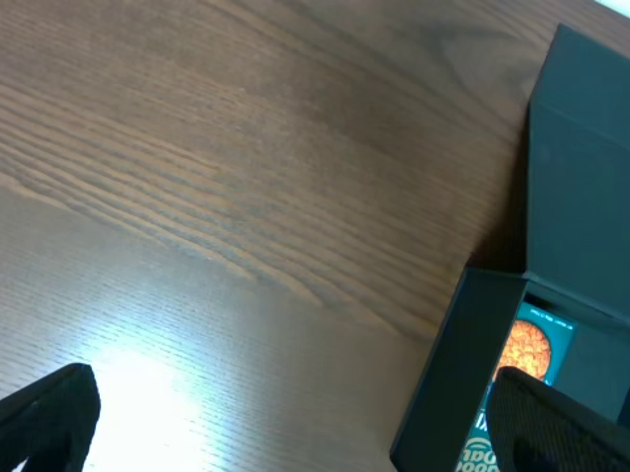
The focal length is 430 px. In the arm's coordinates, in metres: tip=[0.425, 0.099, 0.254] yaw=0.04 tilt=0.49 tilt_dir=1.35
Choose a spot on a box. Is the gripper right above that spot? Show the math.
Box: pixel (610, 274)
Where the gripper would land: (244, 281)
Offset right in the picture: about 0.276 m
Offset up in the picture: about 0.012 m
Picture right, in the arm's axes = (cos(yaw), sin(yaw)) = (cos(0.04), sin(0.04)) = (0.999, 0.040)
Picture up, in the arm's axes = (-sin(yaw), cos(yaw)) = (-0.040, 0.999)
Move = offset right * picture right + offset up * picture up = 0.276 * (0.999, 0.040) + 0.012 * (-0.040, 0.999) = (0.275, 0.023) m
New position = tip + move = (0.425, 0.099) + (0.275, 0.023) = (0.700, 0.122) m
Length of the move = sqrt(0.275^2 + 0.023^2) = 0.276 m
Lined up (within 0.02 m)? 0.276 >= 0.02, so no
